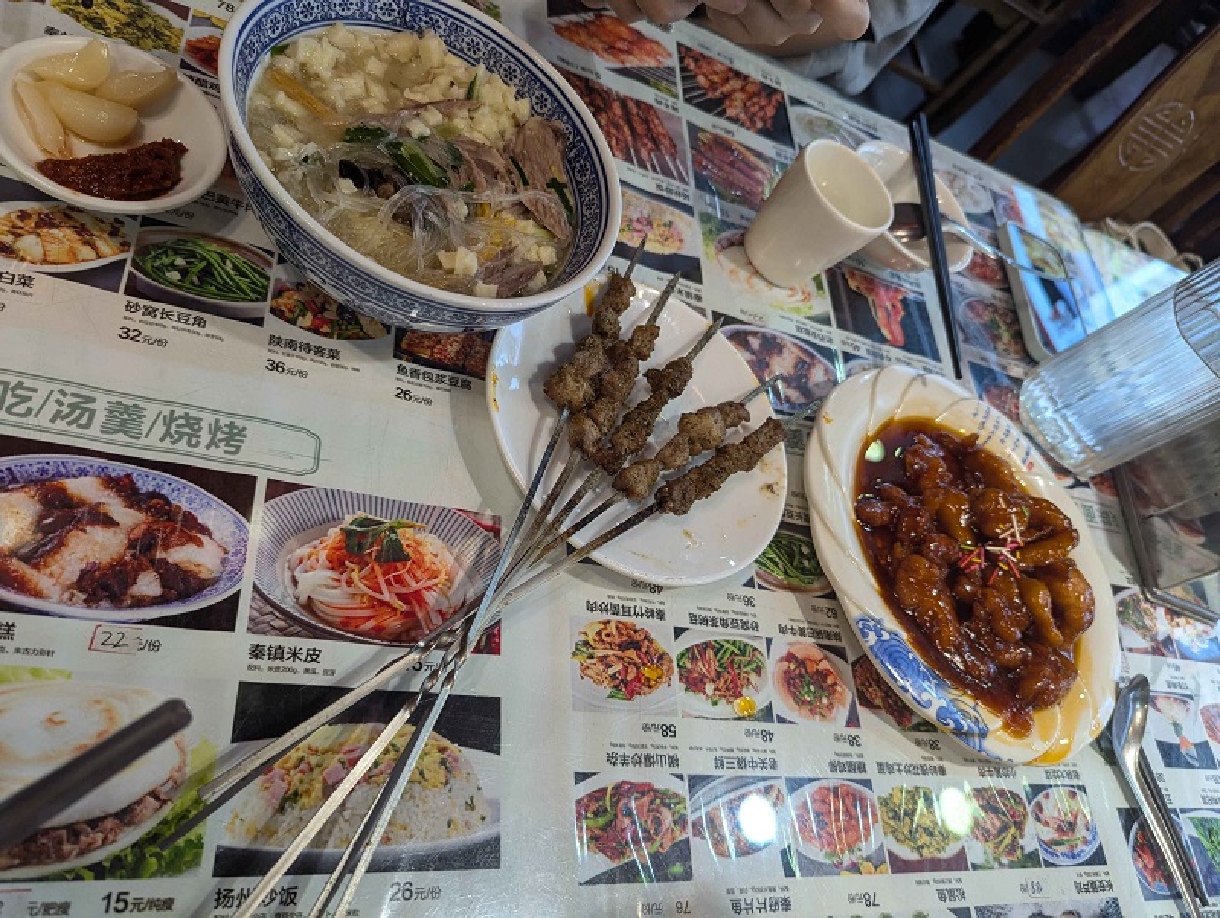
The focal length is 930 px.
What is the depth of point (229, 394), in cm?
40.7
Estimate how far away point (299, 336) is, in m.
0.435
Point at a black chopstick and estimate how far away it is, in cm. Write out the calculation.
Pixel: (935, 231)
Opposite edges: (914, 118), (956, 377)
Size in the image = √((956 − 914)² + (377 − 118)²) = 262 px
Physical size ≈ 18.4 cm
Distance = focal length × physical size / size in the image = 930 × 18.4 / 262 = 65.3 cm
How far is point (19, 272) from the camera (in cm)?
38.6
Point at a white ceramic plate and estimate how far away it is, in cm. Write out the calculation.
Pixel: (873, 604)
Opposite edges: (842, 385), (1062, 760)
Size in the image = √((1062 − 842)² + (760 − 385)²) = 435 px
Physical size ≈ 24.5 cm
Distance = focal length × physical size / size in the image = 930 × 24.5 / 435 = 52.4 cm
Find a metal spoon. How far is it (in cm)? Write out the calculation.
Pixel: (1150, 793)
Opposite edges: (1123, 686), (1193, 915)
Size in the image = √((1193 − 1123)² + (915 − 686)²) = 239 px
Physical size ≈ 14.0 cm
Distance = focal length × physical size / size in the image = 930 × 14.0 / 239 = 54.5 cm
